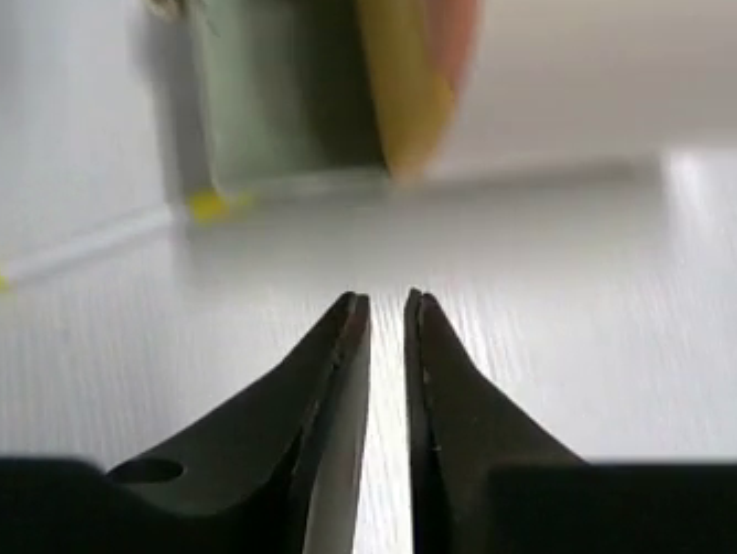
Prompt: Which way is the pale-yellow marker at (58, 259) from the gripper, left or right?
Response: left

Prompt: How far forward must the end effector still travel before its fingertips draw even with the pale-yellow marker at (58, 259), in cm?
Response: 15

